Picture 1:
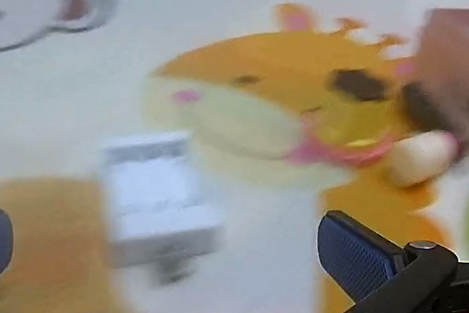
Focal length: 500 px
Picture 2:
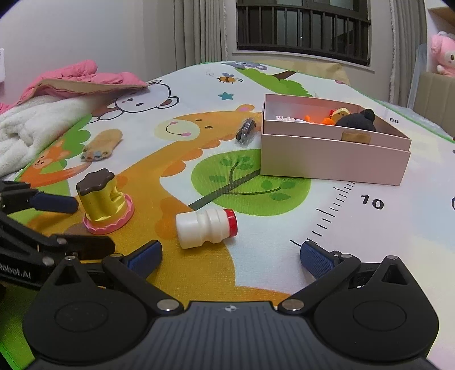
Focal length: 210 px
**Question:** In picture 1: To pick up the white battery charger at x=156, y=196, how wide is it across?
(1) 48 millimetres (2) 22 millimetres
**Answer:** (1) 48 millimetres

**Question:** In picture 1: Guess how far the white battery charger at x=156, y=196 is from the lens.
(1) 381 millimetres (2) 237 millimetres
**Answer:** (2) 237 millimetres

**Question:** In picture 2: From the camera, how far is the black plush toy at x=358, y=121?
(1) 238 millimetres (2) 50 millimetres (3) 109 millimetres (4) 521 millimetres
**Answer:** (1) 238 millimetres

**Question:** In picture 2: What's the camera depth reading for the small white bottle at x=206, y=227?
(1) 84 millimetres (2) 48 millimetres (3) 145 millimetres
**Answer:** (3) 145 millimetres

